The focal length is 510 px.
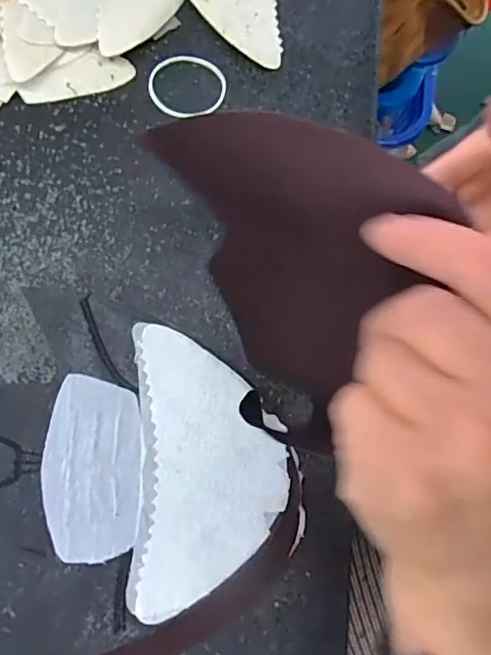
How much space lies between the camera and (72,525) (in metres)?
0.262

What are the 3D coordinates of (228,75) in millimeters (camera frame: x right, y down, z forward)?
(-16, -167, 340)

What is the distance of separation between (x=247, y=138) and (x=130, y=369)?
143 mm

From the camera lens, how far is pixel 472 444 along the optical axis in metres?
0.128

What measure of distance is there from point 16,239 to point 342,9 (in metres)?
0.267

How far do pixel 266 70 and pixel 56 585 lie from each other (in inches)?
13.15

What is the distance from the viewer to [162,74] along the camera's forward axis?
33.7 centimetres

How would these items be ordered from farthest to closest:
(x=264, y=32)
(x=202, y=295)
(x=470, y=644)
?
1. (x=264, y=32)
2. (x=202, y=295)
3. (x=470, y=644)

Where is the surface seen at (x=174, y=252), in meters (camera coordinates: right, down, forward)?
(-0.047, -0.046, 0.310)

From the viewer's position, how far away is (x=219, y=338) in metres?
0.301

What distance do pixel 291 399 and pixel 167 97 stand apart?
0.210m

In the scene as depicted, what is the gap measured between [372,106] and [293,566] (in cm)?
28.1

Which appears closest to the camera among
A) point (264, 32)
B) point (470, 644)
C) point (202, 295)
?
point (470, 644)

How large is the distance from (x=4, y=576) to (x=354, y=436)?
8.81 inches

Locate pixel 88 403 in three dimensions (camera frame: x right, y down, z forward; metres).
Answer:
(-0.091, 0.042, 0.278)

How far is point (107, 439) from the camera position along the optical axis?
0.903ft

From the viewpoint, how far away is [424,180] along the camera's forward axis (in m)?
0.172

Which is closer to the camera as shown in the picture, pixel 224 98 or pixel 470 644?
pixel 470 644

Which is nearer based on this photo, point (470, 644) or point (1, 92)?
point (470, 644)

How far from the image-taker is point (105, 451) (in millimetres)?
274

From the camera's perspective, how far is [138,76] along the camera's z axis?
0.334 m

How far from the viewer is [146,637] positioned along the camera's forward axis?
10.10 inches
